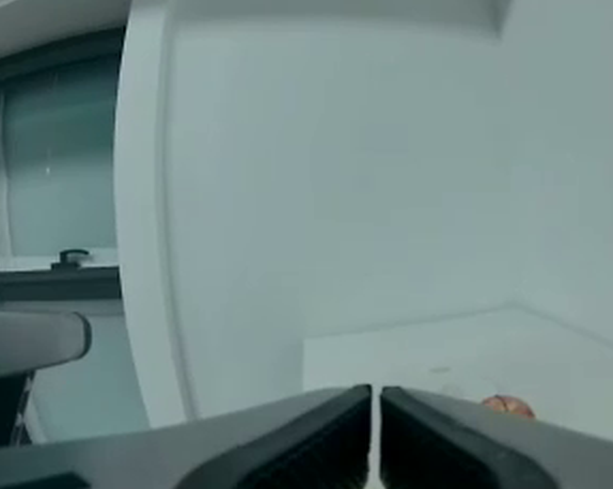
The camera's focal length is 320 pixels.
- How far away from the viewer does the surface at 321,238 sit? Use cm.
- 77.3 cm
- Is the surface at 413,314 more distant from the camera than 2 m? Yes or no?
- no
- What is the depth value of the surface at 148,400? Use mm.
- 762 mm
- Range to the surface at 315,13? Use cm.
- 72.3 cm
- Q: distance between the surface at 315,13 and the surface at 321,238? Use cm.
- 58.0 cm
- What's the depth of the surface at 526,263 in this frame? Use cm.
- 74.2 cm
